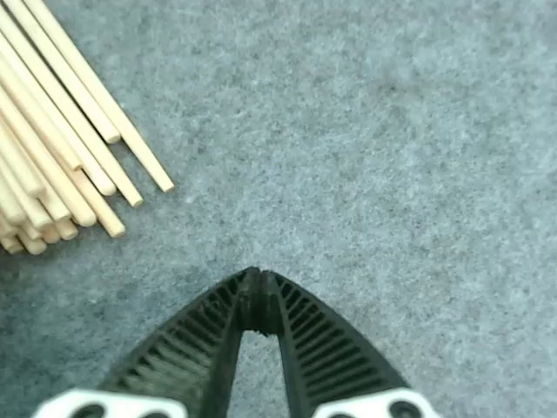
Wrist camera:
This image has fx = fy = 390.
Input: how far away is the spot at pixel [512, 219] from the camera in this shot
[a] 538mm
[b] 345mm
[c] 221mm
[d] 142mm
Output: d
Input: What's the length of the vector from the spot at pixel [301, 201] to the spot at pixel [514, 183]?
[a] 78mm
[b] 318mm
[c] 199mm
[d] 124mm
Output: a
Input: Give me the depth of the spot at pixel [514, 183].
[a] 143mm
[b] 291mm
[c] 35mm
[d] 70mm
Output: a
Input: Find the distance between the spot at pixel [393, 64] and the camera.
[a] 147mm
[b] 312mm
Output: a
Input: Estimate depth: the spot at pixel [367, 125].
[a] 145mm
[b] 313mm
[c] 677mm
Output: a
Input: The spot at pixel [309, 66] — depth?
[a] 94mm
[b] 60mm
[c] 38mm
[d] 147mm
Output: d
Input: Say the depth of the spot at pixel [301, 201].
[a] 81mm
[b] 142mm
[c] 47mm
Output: b
